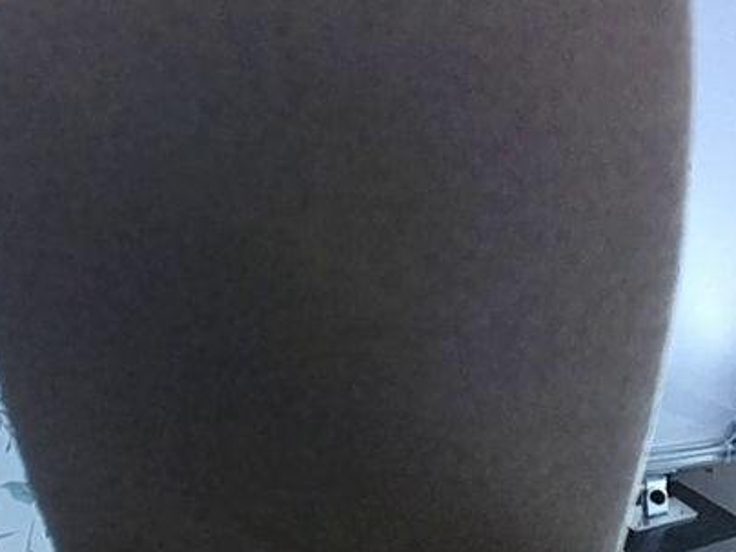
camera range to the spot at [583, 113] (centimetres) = 4.1
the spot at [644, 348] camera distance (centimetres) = 4.7
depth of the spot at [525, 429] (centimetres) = 4.9
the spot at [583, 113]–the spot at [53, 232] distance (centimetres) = 4.2
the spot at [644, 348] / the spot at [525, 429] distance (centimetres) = 1.2
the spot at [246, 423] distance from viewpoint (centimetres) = 5.0
